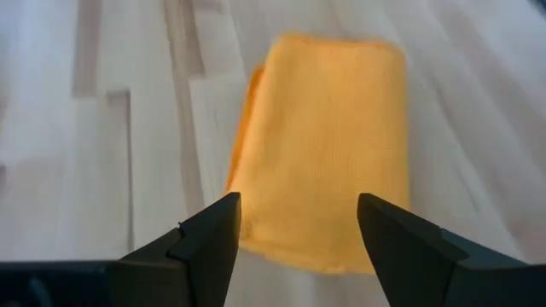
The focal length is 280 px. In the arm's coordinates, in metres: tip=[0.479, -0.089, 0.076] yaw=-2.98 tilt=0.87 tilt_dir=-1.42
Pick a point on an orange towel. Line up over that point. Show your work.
Orange towel: at (321, 149)
Spot straight below the gripper: (295, 226)
Offset right in the image ≈ 0.015 m
Offset up in the image ≈ 0.042 m
Image right, in the arm's axes = (cos(yaw), sin(yaw)) = (cos(-2.98), sin(-2.98)) = (-0.987, -0.161)
Image up, in the arm's axes = (-sin(yaw), cos(yaw)) = (0.161, -0.987)
Move = offset right × image right + offset up × image up = 0.015 × (-0.987, -0.161) + 0.042 × (0.161, -0.987) = (-0.008, -0.044) m
Goal = tip + move = (0.479, -0.089) + (-0.008, -0.044) = (0.471, -0.133) m
Distance to move = √((-0.008)² + (-0.044)²) = 0.045 m
Lined up to begin with (within 0.02 m)? 0.045 ≥ 0.02, so no
